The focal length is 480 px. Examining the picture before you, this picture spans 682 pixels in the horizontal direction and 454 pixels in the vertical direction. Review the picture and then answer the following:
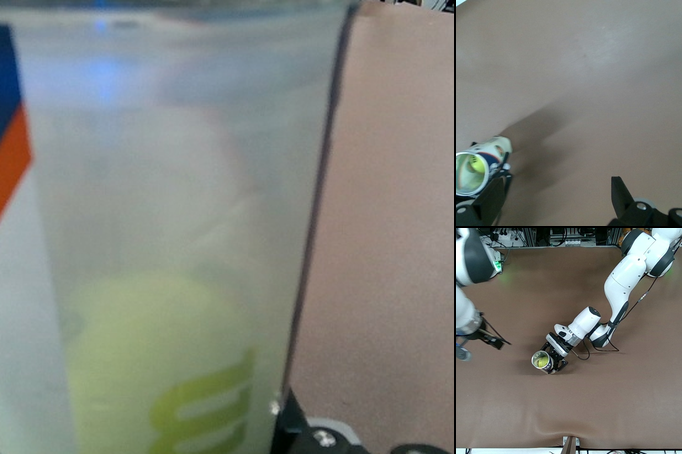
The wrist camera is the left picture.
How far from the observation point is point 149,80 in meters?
0.07

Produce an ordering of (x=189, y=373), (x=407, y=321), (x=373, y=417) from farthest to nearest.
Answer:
(x=407, y=321), (x=373, y=417), (x=189, y=373)

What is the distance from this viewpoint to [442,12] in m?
1.00

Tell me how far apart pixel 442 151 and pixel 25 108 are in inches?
20.29

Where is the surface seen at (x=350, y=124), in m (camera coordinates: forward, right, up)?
(0.557, 0.138, 0.117)

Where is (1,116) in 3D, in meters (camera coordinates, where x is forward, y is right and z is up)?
(0.064, -0.032, 0.016)

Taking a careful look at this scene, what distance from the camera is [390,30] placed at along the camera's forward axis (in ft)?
2.91

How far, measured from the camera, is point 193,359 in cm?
8.8

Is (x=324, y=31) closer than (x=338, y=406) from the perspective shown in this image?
Yes

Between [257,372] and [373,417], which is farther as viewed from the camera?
[373,417]

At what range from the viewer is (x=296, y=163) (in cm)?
8.6

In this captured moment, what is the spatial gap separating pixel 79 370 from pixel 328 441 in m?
0.06

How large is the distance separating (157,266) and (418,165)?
45.5 centimetres

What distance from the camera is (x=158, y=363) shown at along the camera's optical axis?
86 millimetres

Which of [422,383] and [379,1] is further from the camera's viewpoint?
[379,1]

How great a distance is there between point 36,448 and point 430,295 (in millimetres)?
301

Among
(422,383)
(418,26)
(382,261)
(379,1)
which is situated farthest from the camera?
(379,1)

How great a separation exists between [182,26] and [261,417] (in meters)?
0.08

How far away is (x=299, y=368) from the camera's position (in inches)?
11.15

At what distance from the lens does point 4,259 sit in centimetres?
7.4

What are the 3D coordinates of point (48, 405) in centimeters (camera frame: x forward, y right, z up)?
(8.7, -3.3, -3.3)

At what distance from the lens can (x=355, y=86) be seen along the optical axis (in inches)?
25.65
